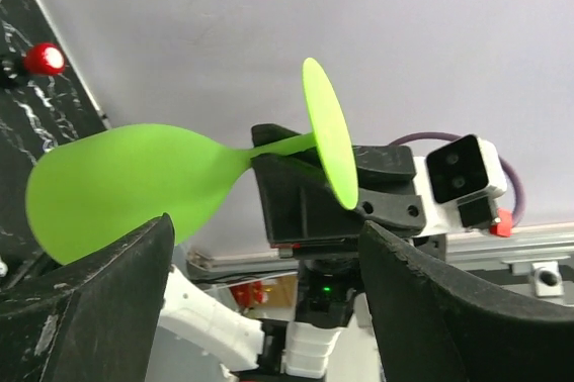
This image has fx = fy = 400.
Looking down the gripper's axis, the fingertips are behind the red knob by 29 cm.
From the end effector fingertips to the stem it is 6 cm.
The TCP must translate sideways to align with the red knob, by 25 cm left.
